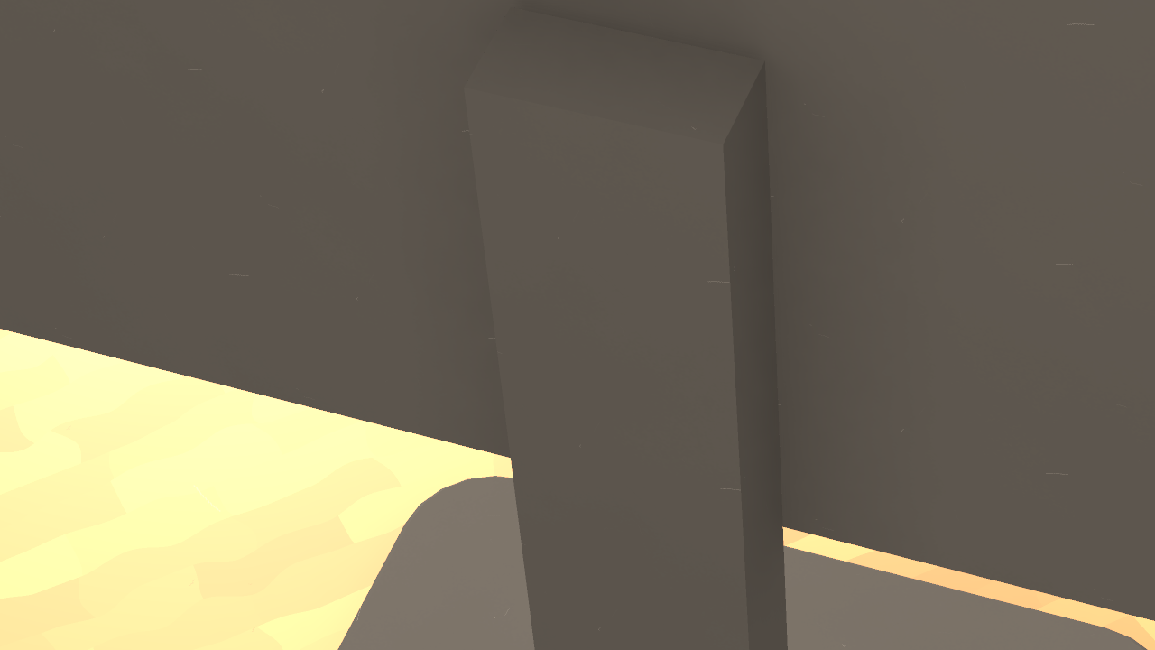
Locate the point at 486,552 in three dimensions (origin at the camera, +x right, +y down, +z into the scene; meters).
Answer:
(-0.025, 0.063, 0.959)

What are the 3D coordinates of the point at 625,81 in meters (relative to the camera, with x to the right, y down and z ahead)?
(0.010, -0.048, 0.690)

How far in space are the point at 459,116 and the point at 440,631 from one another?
0.783 ft

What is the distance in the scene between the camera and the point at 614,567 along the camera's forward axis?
0.790 m

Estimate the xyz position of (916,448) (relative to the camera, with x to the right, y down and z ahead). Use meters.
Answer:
(0.075, 0.027, 0.762)

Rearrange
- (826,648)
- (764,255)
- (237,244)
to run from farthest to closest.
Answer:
1. (826,648)
2. (237,244)
3. (764,255)

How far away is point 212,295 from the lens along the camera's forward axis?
818 millimetres

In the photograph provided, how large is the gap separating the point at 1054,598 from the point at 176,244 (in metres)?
0.279

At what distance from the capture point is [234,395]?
1018 millimetres

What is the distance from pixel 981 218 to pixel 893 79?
1.50 inches

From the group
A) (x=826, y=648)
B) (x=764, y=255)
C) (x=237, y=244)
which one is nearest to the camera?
(x=764, y=255)

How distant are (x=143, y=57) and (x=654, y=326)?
0.133m

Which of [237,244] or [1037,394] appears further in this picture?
[237,244]

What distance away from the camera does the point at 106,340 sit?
84.7cm

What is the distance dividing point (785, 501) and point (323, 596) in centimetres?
21.1

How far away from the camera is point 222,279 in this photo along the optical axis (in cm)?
81.2

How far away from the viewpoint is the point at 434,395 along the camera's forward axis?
81.4 cm

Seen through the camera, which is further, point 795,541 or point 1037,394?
point 795,541

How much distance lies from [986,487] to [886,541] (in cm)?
3.6

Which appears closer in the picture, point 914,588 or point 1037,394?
point 1037,394

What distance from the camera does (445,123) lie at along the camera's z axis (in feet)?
2.437

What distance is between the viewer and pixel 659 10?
2.277 feet

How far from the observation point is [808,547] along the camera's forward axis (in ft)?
3.166
